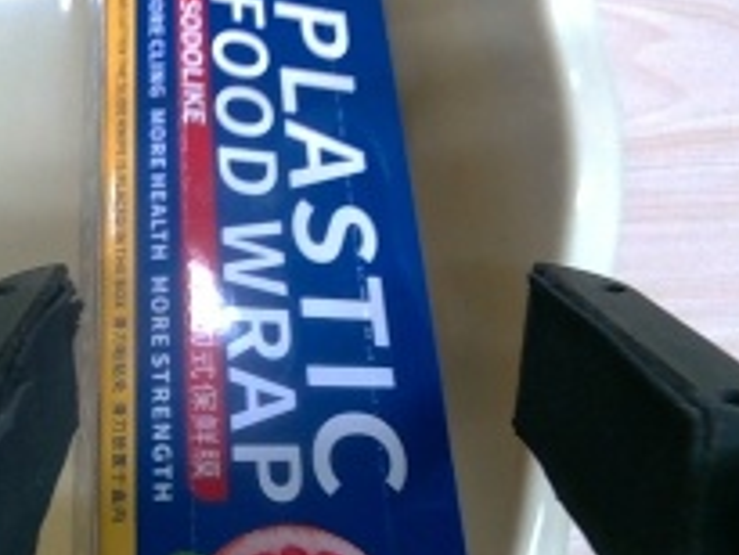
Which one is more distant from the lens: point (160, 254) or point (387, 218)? point (387, 218)
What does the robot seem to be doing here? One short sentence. It seems to be lining up its open gripper to pick up the box of food wrap.
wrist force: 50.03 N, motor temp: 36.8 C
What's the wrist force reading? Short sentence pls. The wrist force reading is 50.03 N.
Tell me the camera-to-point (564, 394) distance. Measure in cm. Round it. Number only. 9
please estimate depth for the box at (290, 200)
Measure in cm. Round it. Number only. 11
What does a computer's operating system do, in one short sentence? It manages the hardware and lets programs share it.
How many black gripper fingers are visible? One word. Two
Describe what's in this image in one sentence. A blue box labelled as plastic food wrap sits in a cream-coloured container, with black gripper fingers on either side.
